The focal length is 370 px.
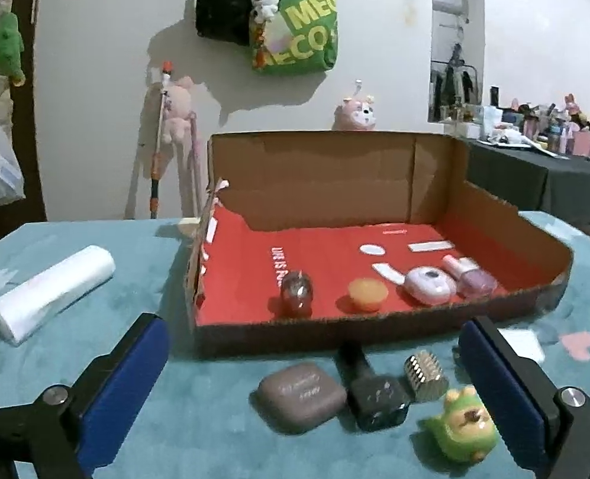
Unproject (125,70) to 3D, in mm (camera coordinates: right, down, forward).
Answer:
(-693, -667, 1247)

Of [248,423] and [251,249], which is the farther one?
[251,249]

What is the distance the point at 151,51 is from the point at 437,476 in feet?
5.018

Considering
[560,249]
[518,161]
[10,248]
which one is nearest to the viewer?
[560,249]

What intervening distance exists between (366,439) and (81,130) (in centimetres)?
157.2

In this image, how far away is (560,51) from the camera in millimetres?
1406

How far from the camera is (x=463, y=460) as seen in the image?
169 millimetres

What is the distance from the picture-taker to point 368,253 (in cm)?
44.9

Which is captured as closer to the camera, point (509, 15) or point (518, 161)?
point (518, 161)

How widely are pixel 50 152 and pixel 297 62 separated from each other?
3.726 ft

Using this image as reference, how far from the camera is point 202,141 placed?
140.4 cm

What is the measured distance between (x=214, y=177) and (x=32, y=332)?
0.294 m

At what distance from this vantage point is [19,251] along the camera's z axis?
1.397ft

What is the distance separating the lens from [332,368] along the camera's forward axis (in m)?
0.266

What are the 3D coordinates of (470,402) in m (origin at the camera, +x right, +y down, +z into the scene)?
(0.103, 0.100, 0.186)

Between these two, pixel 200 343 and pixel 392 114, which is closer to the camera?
pixel 200 343

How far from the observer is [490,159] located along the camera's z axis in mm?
1199

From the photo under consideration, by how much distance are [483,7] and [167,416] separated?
6.197 ft

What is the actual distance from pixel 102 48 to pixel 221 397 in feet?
4.908

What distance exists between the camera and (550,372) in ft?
0.772

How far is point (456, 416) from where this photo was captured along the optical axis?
0.596ft

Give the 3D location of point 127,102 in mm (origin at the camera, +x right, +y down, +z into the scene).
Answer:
(-689, -544, 1301)

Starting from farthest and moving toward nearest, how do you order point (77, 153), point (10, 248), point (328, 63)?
point (77, 153) > point (328, 63) > point (10, 248)
